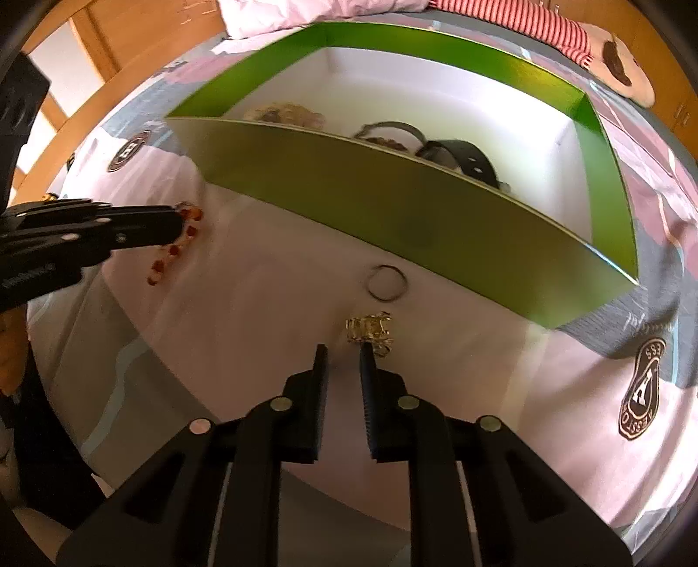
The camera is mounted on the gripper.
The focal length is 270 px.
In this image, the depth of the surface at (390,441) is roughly 64 mm.
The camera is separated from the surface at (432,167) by 80 mm.
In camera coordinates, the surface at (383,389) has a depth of 84 mm.
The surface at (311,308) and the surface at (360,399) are 53 mm apart.
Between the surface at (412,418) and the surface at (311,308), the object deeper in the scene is the surface at (311,308).
